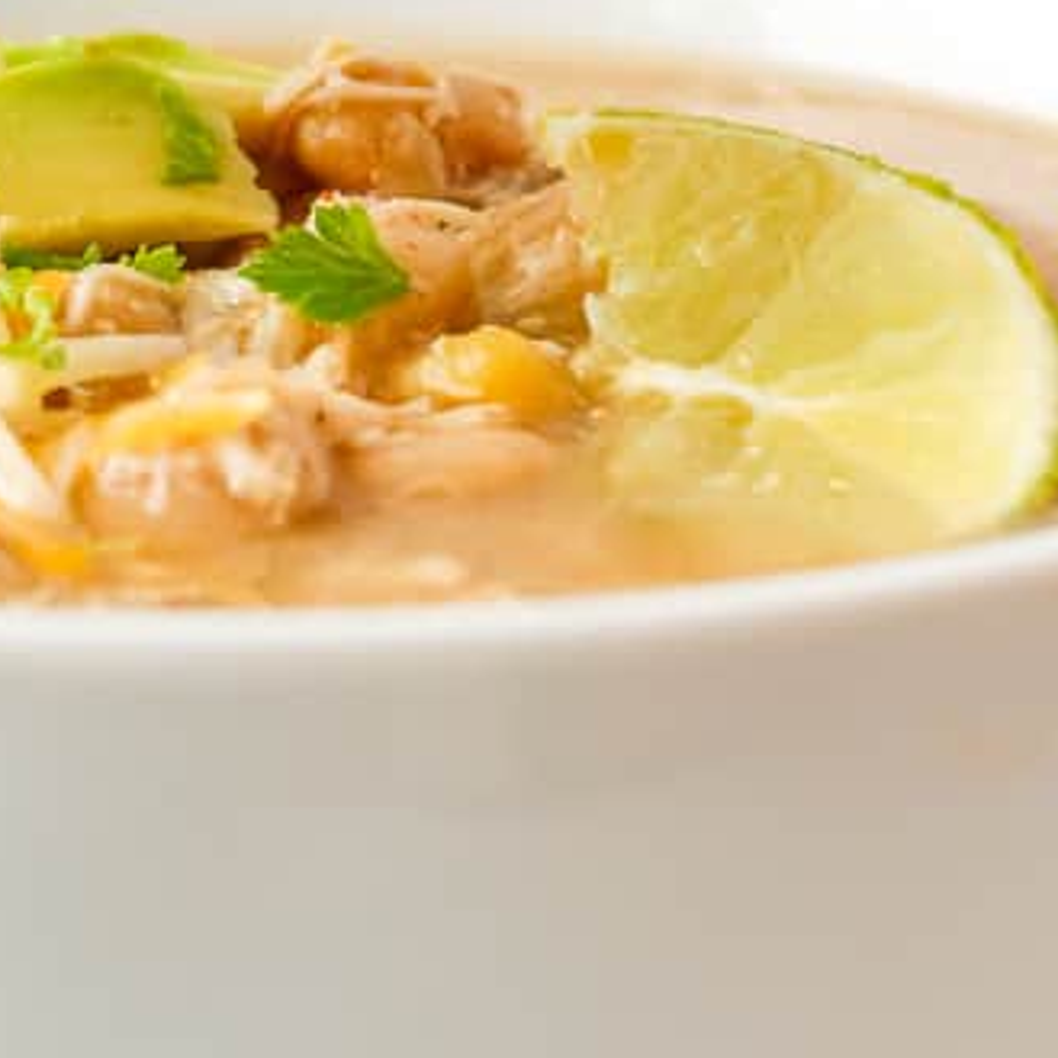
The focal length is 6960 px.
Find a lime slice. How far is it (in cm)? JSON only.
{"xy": [811, 345], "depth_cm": 49.0}
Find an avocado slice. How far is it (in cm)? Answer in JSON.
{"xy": [30, 155], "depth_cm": 52.1}
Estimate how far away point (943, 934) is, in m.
0.420
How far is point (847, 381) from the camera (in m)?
0.483
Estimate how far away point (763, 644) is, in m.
0.410
